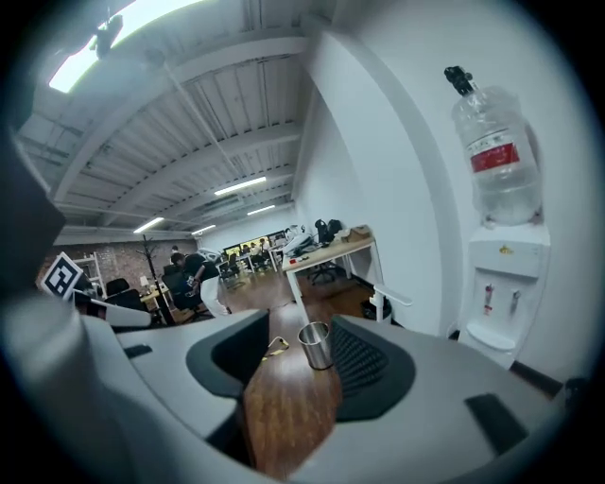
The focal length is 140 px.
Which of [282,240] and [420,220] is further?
[282,240]

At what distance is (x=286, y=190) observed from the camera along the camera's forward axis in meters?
4.631

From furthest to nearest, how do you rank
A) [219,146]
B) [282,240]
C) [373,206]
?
[282,240] > [219,146] > [373,206]

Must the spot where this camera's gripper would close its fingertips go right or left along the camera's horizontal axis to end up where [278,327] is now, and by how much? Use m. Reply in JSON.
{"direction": "left", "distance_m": 0.281}

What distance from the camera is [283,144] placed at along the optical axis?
9.151ft

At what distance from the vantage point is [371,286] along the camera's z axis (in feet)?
5.670

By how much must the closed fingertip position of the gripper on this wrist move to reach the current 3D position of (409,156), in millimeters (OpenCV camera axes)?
(512, -446, 410)

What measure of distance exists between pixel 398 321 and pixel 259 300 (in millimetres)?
2353

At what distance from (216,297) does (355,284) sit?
2266mm

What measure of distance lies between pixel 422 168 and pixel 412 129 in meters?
0.218

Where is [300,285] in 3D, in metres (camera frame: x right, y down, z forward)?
(-0.038, 0.903, 2.734)

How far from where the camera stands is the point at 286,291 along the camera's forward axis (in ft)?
8.597

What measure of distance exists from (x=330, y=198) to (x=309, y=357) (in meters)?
2.099

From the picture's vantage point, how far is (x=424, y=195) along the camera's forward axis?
51.8 centimetres

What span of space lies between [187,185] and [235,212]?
1807 mm

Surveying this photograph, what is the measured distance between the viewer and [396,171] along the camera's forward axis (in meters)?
0.630

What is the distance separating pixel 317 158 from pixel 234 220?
3.511 metres

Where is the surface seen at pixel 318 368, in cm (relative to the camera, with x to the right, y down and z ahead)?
(12.0, 96.0, 85.3)

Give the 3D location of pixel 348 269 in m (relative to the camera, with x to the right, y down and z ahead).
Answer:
(0.788, 0.505, 2.333)

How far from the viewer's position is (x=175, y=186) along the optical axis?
268.2 cm

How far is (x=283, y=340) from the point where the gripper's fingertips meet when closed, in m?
1.520

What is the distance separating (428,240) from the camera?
0.565m

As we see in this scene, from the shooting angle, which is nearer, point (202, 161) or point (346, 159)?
point (346, 159)

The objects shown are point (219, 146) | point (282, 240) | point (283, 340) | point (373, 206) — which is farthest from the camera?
point (282, 240)

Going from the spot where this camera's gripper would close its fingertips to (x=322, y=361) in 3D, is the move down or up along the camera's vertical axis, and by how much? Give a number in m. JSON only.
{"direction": "down", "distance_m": 0.823}

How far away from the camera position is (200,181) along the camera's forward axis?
2.981 meters

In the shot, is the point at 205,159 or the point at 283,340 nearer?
the point at 283,340
